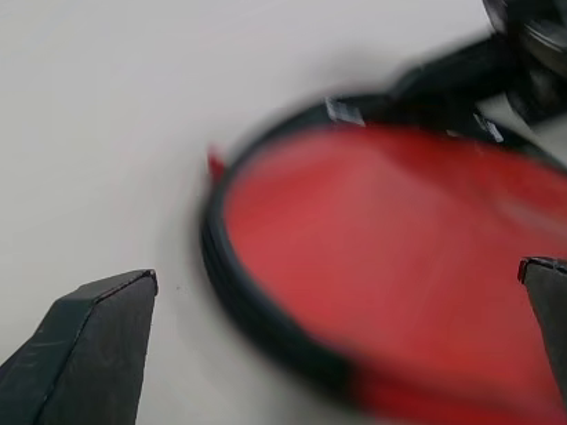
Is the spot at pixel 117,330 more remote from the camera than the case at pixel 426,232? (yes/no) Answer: no
